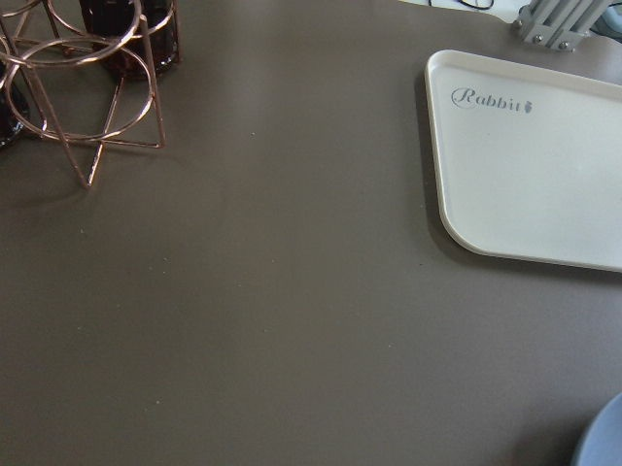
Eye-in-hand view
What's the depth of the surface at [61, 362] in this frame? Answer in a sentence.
I'd estimate 26.5 cm.
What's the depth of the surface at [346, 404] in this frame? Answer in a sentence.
I'd estimate 28.7 cm.
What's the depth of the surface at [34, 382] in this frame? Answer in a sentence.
I'd estimate 25.8 cm.
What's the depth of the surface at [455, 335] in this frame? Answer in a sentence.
I'd estimate 32.3 cm.
